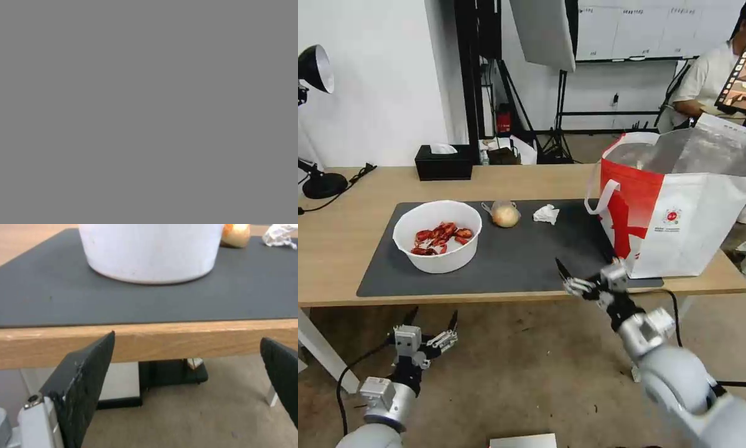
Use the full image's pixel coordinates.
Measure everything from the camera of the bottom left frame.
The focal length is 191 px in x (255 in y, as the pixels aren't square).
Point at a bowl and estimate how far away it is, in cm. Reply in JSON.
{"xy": [149, 242], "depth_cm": 19.9}
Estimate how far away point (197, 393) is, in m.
1.194
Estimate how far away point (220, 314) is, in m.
0.191
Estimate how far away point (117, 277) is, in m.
0.225
